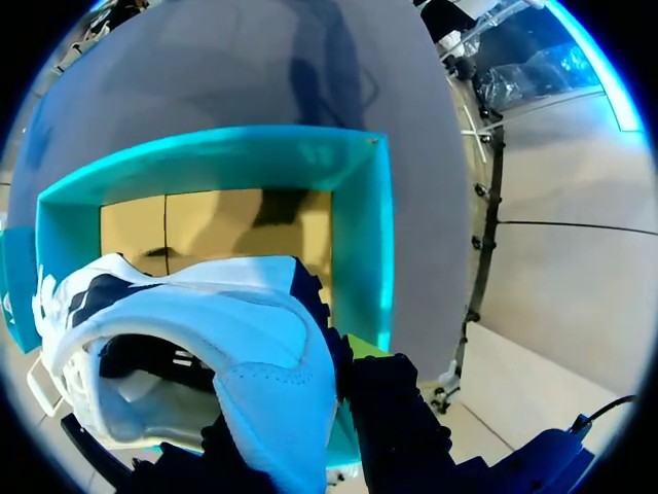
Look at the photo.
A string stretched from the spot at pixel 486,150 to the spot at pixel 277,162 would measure 1803 mm.
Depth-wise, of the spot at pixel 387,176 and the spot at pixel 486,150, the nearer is the spot at pixel 387,176.
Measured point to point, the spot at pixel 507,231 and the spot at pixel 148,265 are 1657 mm apart.
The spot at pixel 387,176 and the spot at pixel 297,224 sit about 146 mm from each other.
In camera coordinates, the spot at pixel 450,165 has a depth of 288 mm.
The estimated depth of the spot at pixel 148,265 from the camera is 215 mm.
